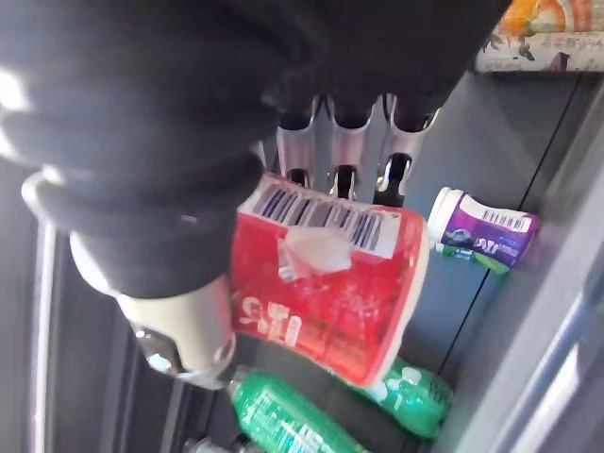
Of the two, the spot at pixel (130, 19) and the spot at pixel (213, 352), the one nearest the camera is the spot at pixel (130, 19).
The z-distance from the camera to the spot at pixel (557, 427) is 0.100 meters.
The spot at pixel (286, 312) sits 0.098 meters from the camera.
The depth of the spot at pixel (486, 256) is 0.274 meters.
